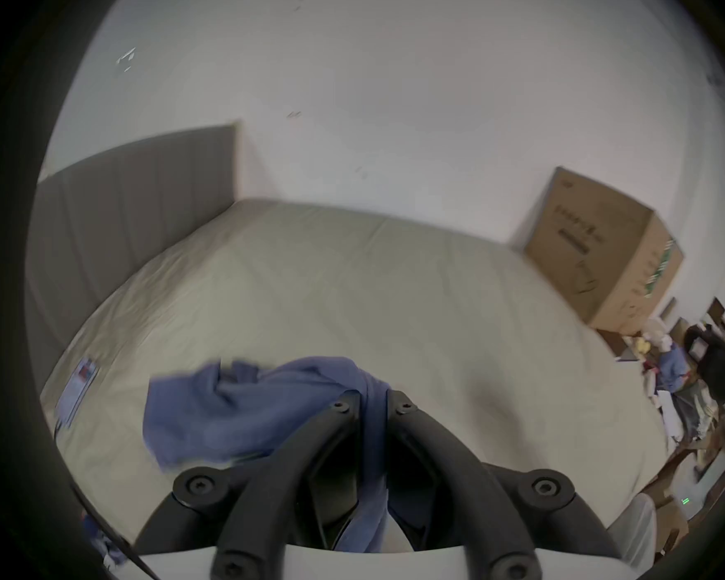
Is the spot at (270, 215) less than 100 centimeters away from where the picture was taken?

Yes

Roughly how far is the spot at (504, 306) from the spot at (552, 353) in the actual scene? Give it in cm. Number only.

19.5

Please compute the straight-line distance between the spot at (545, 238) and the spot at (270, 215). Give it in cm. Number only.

124.8

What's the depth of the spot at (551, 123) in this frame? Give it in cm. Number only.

65.1

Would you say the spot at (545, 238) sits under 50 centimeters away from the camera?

No

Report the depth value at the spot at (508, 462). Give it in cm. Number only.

25.5

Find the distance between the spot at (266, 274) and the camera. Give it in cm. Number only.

54.3

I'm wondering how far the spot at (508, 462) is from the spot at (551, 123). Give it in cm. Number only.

129.3

